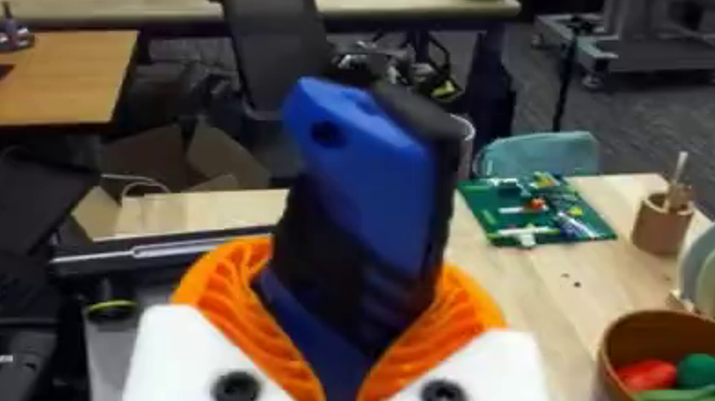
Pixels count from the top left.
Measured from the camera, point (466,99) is 2.6 meters away.
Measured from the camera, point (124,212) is 0.8 meters away.
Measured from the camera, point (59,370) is 0.3 meters away.
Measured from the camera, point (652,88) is 3.9 meters away.
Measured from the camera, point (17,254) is 0.7 meters away.
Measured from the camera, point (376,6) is 2.2 meters away.
